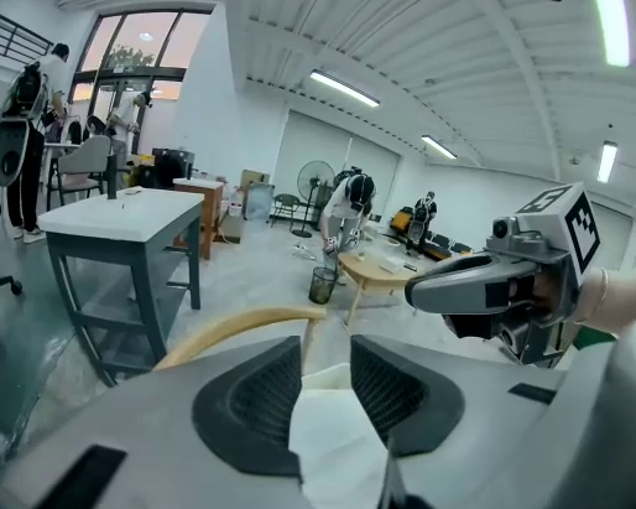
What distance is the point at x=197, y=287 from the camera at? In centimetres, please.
That's 112.1 centimetres.
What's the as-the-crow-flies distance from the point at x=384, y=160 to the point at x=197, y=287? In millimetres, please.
approx 5331 millimetres
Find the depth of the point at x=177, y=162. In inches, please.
Maybe 100.4 inches.
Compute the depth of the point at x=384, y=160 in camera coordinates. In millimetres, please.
4732 millimetres, roughly.
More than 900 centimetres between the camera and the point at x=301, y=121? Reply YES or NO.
NO
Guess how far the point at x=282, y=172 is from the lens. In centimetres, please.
I'd estimate 407.6 centimetres.
